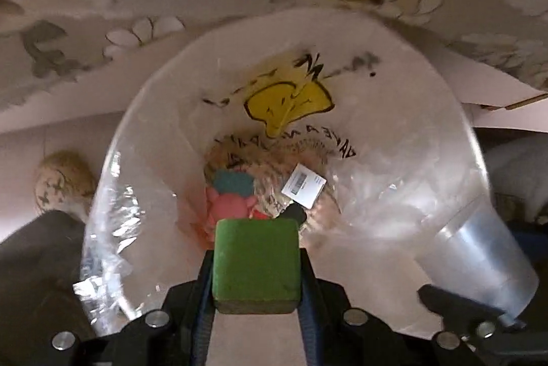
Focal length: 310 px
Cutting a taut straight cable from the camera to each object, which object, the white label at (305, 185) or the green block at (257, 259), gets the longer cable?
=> the white label
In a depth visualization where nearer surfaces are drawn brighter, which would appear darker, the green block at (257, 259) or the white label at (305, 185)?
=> the white label
